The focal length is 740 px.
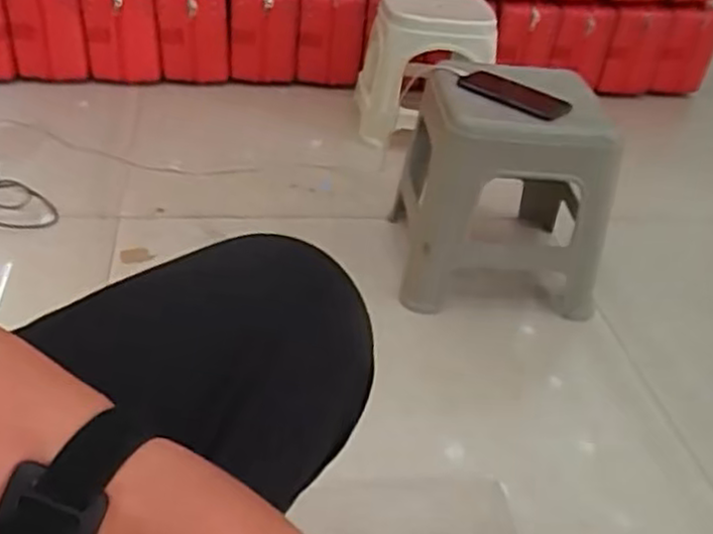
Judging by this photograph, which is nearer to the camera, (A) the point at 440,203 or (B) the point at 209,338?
(B) the point at 209,338

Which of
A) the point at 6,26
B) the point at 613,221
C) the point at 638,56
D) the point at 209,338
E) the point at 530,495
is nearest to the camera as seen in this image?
the point at 209,338

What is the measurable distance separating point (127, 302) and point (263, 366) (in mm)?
87

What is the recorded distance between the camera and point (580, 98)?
1112mm

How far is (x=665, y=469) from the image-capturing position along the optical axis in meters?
1.00

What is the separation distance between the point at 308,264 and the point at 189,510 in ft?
0.66

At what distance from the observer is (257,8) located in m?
1.69

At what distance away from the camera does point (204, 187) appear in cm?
143.9

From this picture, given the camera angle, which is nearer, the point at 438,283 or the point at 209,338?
the point at 209,338

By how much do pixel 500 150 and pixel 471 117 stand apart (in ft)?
0.21

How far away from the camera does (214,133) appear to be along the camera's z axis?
1608 mm

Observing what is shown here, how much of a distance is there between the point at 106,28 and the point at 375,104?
61.9cm

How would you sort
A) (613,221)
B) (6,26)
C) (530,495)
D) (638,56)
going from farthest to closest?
(638,56) → (6,26) → (613,221) → (530,495)

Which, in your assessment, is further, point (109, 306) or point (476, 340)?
point (476, 340)

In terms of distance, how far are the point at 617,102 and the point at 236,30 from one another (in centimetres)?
94.3

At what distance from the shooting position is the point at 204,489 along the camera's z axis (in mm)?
279

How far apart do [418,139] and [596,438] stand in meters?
0.55

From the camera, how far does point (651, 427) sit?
3.454 feet

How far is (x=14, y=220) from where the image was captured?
1.29 metres

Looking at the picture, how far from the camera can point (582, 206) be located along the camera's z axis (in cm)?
109.1

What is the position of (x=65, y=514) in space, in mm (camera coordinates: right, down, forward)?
(-104, 88, 264)

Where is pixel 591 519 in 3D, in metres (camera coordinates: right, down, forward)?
(0.289, 0.311, 0.916)

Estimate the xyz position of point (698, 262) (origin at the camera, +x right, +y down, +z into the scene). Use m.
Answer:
(0.607, -0.008, 1.320)
